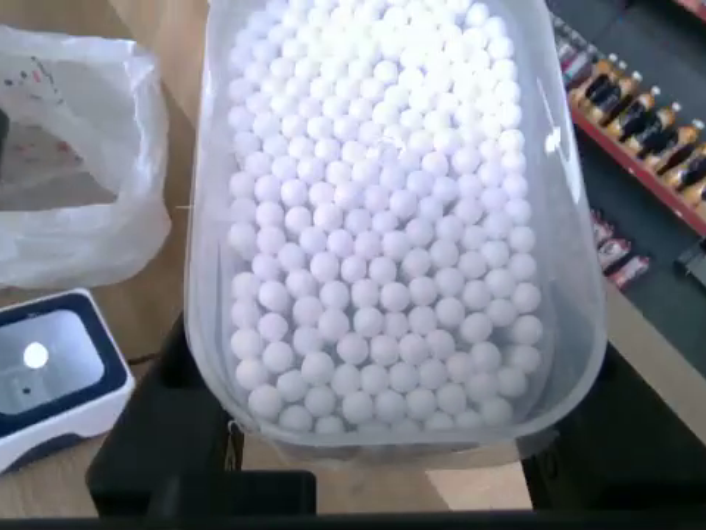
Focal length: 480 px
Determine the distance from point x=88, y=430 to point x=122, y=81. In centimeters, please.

Roughly 32.3 cm.

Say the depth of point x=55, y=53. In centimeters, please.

Its depth is about 42.3 cm.

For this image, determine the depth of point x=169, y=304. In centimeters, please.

46.8 cm from the camera.

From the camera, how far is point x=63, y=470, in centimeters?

The depth is 32.8 cm.

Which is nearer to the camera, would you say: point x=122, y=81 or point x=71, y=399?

Pretty sure it's point x=71, y=399.

